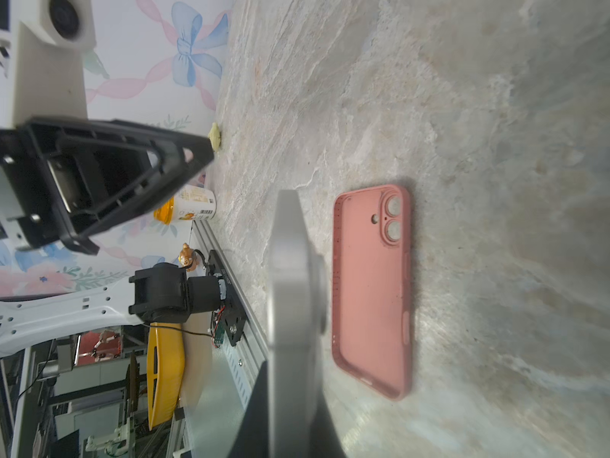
Find the distance between point (206, 418) and the camera.
a) 171.1 centimetres b) 96.4 centimetres c) 54.3 centimetres d) 30.6 centimetres
Answer: c)
Say the depth of point (472, 37).
a) 28.2 centimetres b) 16.7 centimetres
Answer: b)
Has point (530, 293) got more than 7 centimetres of space between it and the camera?
a) No b) Yes
Answer: b)
How far does the camera sit from point (318, 149)?
a) 56.2 centimetres b) 28.2 centimetres c) 7.1 centimetres d) 14.1 centimetres
Answer: b)
